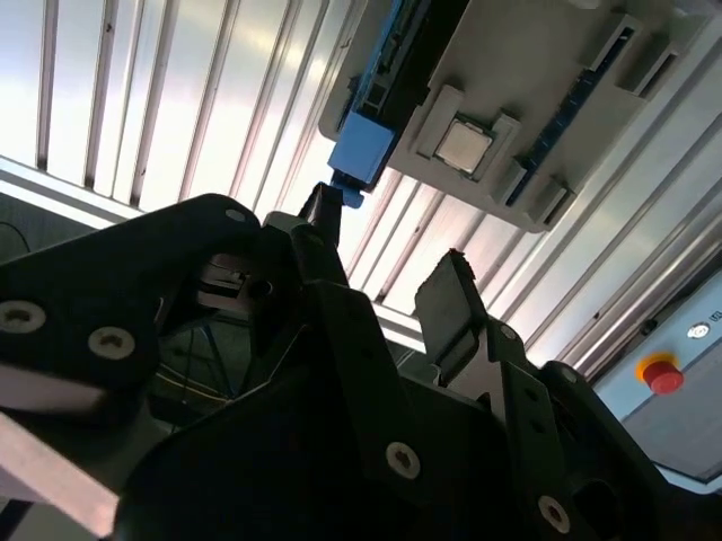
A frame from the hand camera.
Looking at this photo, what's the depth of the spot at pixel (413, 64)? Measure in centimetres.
18.2 cm
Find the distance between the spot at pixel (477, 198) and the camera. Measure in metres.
0.367 m
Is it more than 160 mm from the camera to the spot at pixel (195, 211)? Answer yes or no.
no
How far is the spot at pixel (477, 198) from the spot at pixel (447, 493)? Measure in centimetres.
32.1 cm
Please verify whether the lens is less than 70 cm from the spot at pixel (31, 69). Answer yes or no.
yes
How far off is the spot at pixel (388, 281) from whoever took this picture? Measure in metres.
0.427 m
